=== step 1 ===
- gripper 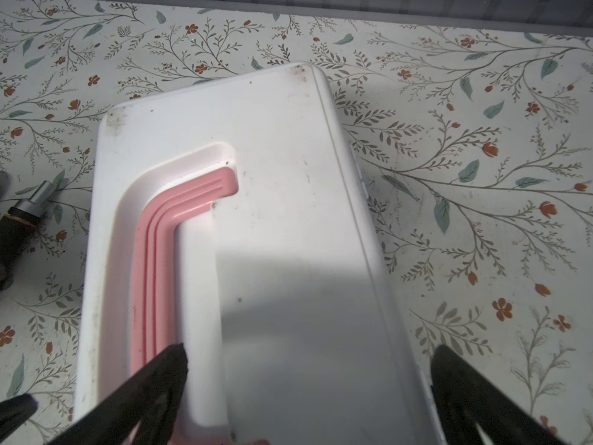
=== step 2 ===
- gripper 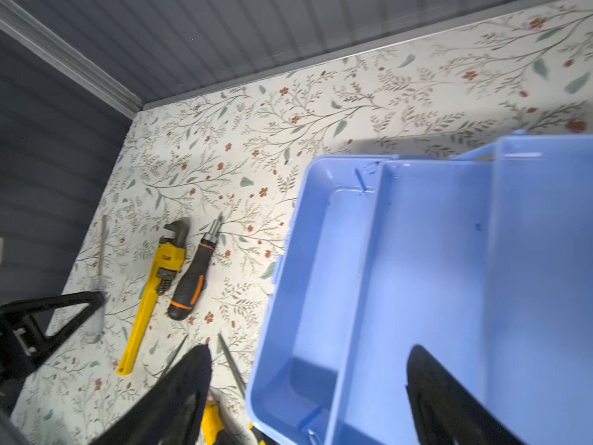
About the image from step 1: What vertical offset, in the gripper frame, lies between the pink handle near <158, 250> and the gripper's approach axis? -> Up 1.9 cm.
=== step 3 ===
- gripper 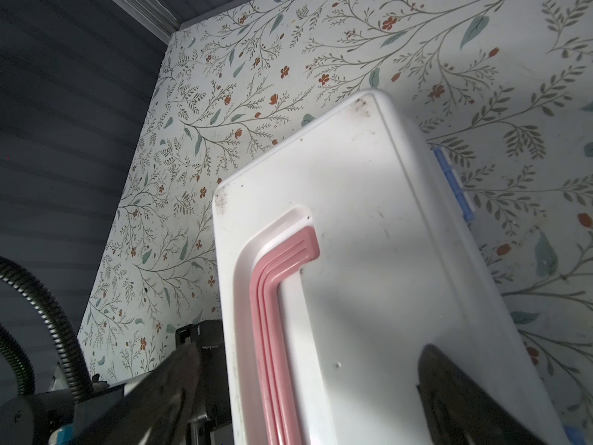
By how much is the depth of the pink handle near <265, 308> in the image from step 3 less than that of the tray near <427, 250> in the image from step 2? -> 6.9 cm.
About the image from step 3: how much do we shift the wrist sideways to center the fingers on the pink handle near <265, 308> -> Left 2.3 cm.
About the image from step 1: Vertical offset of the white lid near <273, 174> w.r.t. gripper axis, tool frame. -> Up 5.0 cm.
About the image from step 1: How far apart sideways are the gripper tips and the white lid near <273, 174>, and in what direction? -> Left 1.6 cm.
